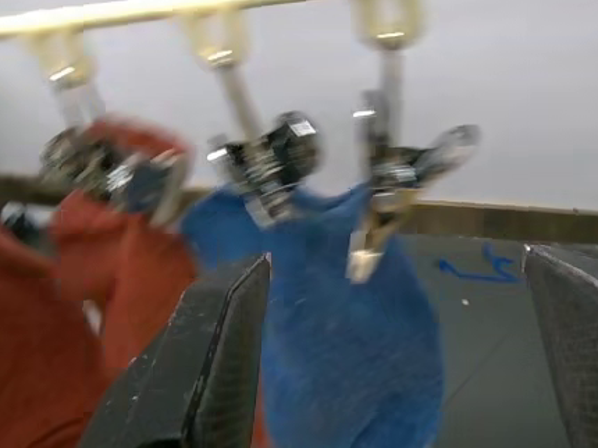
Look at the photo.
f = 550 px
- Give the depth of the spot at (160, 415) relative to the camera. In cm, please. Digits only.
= 6.3
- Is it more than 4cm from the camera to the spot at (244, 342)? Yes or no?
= yes
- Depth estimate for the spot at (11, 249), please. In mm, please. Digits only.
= 249
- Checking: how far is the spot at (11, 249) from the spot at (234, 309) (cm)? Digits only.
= 20.6
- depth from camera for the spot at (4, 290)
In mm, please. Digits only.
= 248
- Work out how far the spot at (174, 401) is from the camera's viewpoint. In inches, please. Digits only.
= 2.5
